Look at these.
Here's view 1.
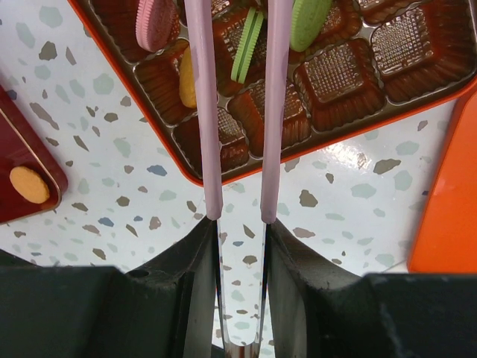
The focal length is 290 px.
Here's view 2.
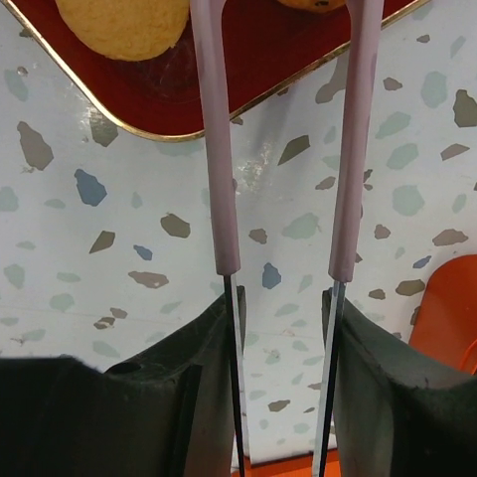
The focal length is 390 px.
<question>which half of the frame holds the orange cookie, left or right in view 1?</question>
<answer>Left</answer>
